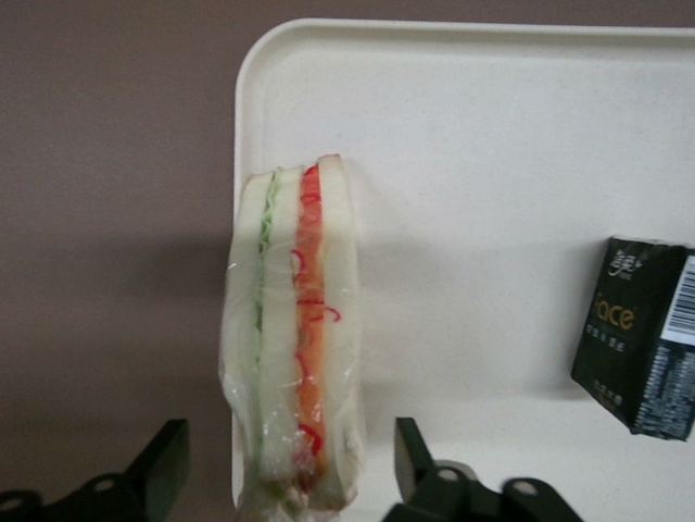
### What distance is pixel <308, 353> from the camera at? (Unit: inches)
The camera sees pixel <308, 353> at a depth of 5.5 inches.

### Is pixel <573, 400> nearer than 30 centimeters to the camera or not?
yes

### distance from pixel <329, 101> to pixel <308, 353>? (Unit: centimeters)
The direct distance between pixel <329, 101> and pixel <308, 353> works out to 12.5 centimeters.

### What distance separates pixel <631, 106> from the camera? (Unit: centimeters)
The camera sees pixel <631, 106> at a depth of 19.3 centimeters.

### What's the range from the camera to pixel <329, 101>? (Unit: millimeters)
In camera coordinates, pixel <329, 101> has a depth of 203 millimeters.

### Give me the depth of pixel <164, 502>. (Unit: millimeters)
The z-distance from the camera to pixel <164, 502> is 124 millimeters.

